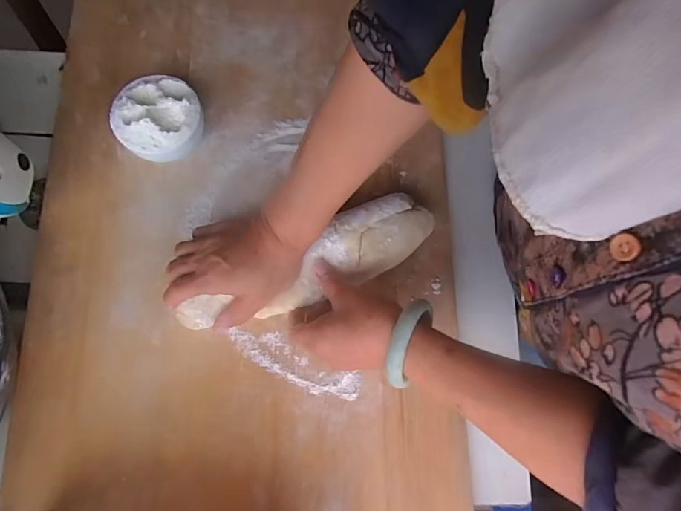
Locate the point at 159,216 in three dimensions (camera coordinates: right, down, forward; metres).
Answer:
(-0.198, -0.043, 0.462)

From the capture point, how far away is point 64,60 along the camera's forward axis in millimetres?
507

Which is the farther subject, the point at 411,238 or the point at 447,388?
the point at 411,238

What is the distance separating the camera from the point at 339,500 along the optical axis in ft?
1.343

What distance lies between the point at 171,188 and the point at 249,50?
0.644ft

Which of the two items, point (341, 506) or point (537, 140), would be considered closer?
point (537, 140)

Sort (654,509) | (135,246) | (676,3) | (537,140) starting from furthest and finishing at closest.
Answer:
(135,246)
(654,509)
(537,140)
(676,3)

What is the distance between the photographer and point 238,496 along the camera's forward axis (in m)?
0.407

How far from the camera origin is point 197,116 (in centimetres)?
44.5

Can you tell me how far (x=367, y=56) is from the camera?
0.255 m

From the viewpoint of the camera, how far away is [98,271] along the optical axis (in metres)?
0.449

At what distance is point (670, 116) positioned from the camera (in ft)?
0.388

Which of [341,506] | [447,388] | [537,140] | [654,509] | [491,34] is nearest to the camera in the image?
[537,140]

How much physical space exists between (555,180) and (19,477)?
52.3cm

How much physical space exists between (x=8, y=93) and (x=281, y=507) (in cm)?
55.4

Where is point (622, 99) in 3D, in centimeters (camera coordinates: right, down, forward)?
(8.4, -4.7, 12.6)

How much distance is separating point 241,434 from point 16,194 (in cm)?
30.7

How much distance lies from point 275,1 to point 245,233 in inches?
12.51

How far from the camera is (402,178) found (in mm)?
489

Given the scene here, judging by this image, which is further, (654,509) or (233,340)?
(233,340)

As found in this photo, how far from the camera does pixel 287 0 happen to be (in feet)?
1.705

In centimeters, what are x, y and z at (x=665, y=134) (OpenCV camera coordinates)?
(9.4, -3.5, 12.1)

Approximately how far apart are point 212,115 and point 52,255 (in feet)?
0.758
